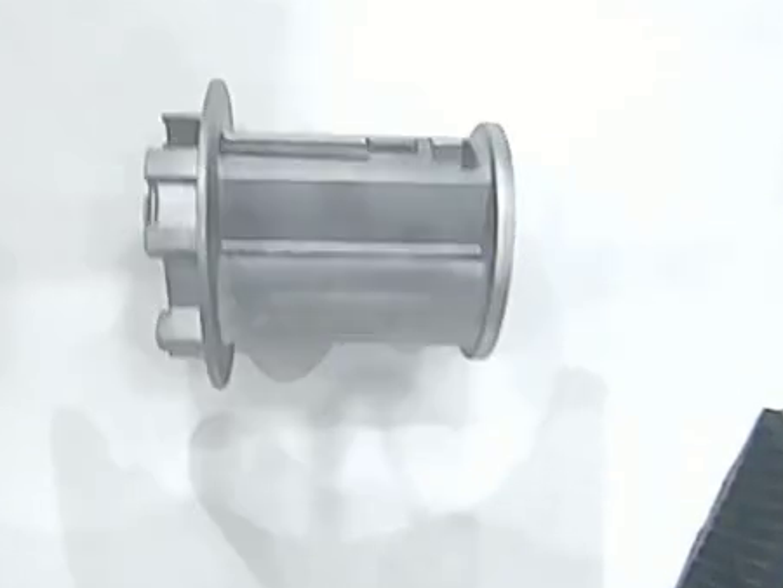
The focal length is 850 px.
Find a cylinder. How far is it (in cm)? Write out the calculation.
Pixel: (293, 244)
Endpoints: (143, 233), (512, 233)
Apparent size = 512 - 143 = 369 px
Actual size ≈ 6.3 cm
Depth = focal length * actual size / apparent size = 850 * 6.3 / 369 = 14.5 cm
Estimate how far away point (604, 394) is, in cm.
18.9
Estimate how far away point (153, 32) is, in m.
0.201
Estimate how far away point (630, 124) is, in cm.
18.9
